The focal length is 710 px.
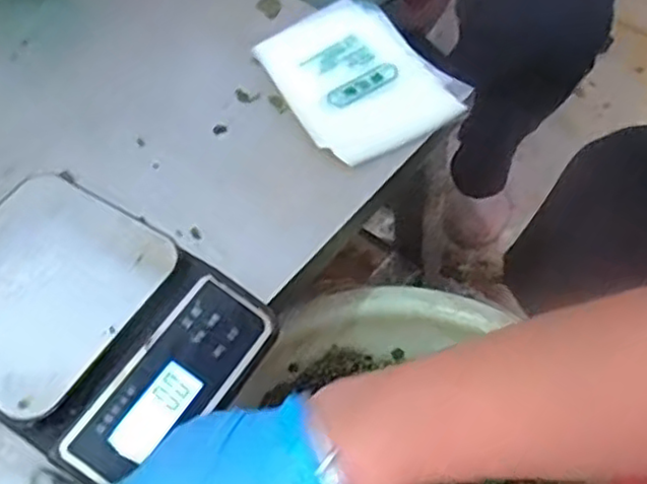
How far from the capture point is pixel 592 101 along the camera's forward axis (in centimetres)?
115.1

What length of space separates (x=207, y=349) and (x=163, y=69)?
30.8cm

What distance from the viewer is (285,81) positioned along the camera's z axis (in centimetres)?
59.6

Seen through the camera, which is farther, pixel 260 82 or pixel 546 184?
pixel 546 184

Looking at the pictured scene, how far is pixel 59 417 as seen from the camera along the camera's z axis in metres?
0.431

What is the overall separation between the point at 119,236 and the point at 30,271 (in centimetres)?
6.0

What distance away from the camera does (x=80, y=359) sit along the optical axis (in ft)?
1.428

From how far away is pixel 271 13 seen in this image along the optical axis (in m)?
0.667

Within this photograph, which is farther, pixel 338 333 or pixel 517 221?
pixel 517 221

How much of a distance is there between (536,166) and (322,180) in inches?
24.94

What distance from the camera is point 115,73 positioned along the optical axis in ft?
2.166

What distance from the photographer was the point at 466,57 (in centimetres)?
83.3

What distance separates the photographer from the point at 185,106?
62.1cm

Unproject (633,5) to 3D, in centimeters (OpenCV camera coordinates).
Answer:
(54.4, -41.5, 122.6)

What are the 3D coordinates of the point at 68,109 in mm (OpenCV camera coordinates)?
(-225, -118, 638)

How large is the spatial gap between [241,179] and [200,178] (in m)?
0.033

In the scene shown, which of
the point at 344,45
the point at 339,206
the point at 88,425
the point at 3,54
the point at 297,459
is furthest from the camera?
the point at 3,54

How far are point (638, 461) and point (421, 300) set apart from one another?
306 millimetres

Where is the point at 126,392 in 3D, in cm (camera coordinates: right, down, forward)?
(-12.2, 9.4, 44.3)

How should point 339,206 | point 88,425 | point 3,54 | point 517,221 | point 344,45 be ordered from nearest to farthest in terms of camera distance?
point 88,425 → point 339,206 → point 344,45 → point 3,54 → point 517,221

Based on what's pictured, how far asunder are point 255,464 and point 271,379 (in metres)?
0.344

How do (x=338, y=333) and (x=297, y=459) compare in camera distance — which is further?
(x=338, y=333)

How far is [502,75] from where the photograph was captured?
842 millimetres
